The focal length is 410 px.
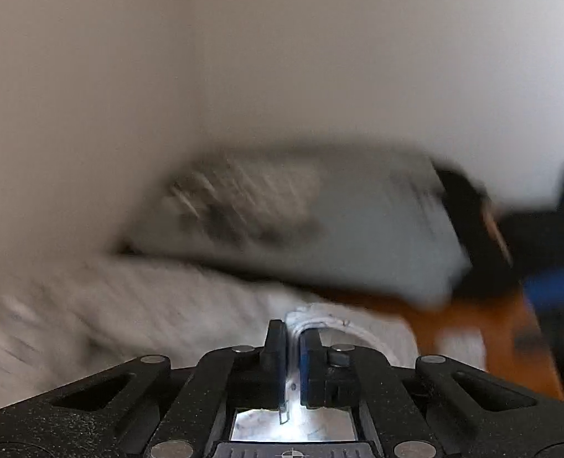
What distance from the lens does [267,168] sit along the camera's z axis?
497 mm

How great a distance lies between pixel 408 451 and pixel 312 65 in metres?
0.569

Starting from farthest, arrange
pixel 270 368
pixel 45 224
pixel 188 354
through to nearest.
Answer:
pixel 45 224 > pixel 188 354 > pixel 270 368

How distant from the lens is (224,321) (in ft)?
0.769

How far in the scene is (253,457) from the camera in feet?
0.200

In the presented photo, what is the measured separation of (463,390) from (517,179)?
24.18 inches

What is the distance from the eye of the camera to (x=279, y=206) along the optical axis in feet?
1.417

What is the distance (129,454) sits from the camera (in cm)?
6.1

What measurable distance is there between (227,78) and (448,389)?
1.917 feet

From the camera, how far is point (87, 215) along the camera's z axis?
368 mm

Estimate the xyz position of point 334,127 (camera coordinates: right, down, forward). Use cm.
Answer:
(7.7, -15.0, 59.7)

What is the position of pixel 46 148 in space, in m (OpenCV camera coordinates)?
(-0.200, -0.068, 0.307)

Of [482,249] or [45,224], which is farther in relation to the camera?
[482,249]

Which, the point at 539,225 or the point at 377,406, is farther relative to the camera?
the point at 539,225

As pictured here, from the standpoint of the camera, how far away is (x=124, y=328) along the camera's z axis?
0.217 meters

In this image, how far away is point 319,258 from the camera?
369mm

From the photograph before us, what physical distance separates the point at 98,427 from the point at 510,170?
655 mm

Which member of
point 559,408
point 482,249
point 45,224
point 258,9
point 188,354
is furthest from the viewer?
point 258,9

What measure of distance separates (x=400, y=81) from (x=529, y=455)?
0.568 metres

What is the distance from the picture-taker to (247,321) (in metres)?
0.237

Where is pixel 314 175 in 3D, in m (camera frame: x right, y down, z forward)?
(0.037, -0.062, 0.481)

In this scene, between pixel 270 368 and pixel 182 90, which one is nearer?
pixel 270 368

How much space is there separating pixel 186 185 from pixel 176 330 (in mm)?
272
